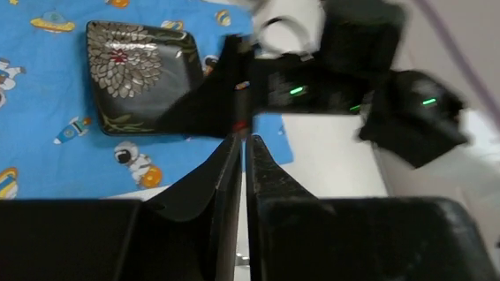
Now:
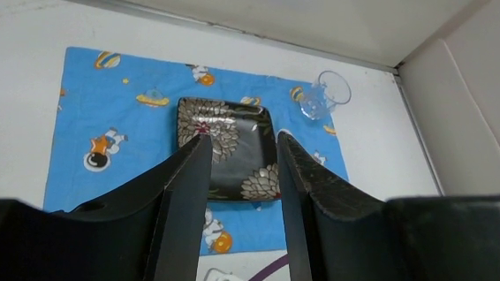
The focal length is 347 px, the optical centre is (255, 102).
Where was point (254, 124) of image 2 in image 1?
[178, 50]
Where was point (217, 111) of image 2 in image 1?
[135, 37]
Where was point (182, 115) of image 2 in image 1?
[92, 42]
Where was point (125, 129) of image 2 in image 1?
[21, 60]
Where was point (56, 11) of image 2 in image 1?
out of view
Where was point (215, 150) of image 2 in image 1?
[135, 80]
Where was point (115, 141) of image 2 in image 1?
[8, 75]
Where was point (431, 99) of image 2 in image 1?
hidden
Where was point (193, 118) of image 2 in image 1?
[107, 45]
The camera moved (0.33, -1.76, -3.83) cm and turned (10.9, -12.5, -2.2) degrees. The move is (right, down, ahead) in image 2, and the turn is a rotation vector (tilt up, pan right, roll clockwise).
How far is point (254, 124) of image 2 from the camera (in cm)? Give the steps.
Same point in image 1: (178, 50)
Lens distortion: small
Without the rotation = (178, 50) rotated by (-10.9, 12.5, 2.2) degrees = (256, 116)
Shift in y = 116 - 124 = -8 px, too small to triangulate
Depth ~ 67.2 cm
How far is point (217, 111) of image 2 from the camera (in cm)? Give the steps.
Same point in image 1: (135, 37)
Lens distortion: small
Without the rotation = (135, 37) rotated by (-10.9, 12.5, 2.2) degrees = (218, 103)
Shift in y = 103 - 111 = -8 px, too small to triangulate
Depth ~ 64.7 cm
